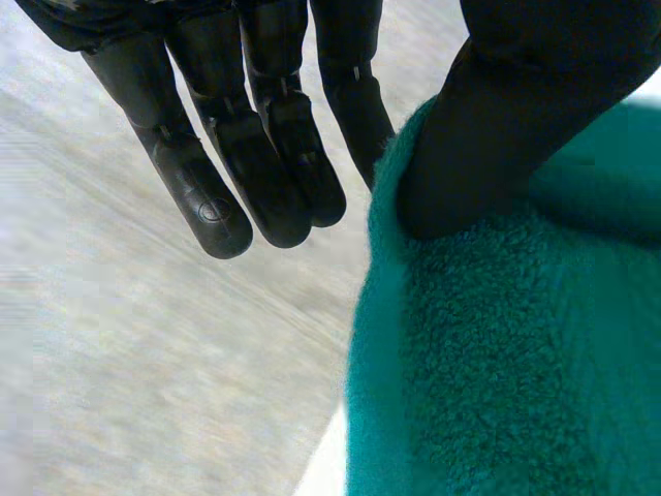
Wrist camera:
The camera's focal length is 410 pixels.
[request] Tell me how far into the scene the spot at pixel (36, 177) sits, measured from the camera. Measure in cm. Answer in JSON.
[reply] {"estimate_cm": 48.7}
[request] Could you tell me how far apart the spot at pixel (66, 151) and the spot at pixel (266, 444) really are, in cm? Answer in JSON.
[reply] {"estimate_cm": 44.1}
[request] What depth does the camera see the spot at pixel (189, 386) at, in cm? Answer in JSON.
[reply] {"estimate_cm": 47.7}
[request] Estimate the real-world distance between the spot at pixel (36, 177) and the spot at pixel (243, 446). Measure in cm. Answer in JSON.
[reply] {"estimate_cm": 40.9}
